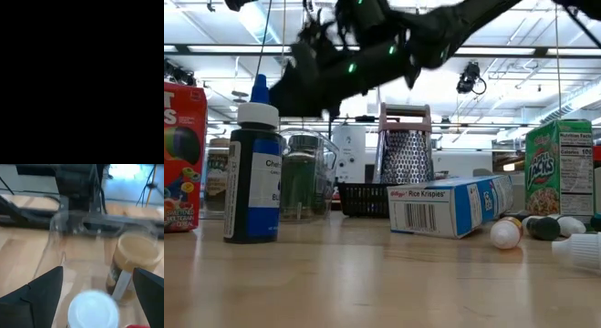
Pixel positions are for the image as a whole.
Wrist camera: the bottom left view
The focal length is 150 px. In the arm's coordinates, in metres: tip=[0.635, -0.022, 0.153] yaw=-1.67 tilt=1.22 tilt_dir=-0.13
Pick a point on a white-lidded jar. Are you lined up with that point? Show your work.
White-lidded jar: at (93, 309)
Where the gripper would land if lowered straight down: (95, 300)
Offset right in the picture ≈ -0.002 m
Offset up in the picture ≈ -0.007 m
Picture right, in the arm's axes = (cos(yaw), sin(yaw)) = (cos(-1.67), sin(-1.67)) = (-0.099, -0.995)
Picture up, in the arm's axes = (-sin(yaw), cos(yaw)) = (0.995, -0.099)
Move = offset right × picture right + offset up × picture up = -0.002 × (-0.099, -0.995) + (-0.007) × (0.995, -0.099) = (-0.007, 0.003) m
Target = tip + move = (0.635, -0.022) + (-0.007, 0.003) = (0.628, -0.019) m
Distance to move = √((-0.007)² + 0.003²) = 0.008 m
Lined up (within 0.02 m)? 0.008 < 0.02, so yes
